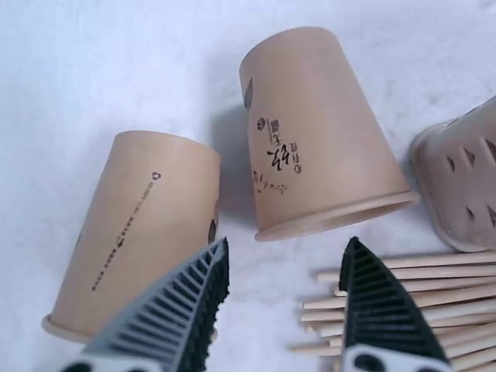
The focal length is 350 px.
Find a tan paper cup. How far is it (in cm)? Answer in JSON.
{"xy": [326, 170], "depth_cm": 13.1}
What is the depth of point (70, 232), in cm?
20.0
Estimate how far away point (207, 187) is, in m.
0.16
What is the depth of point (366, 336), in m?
0.09
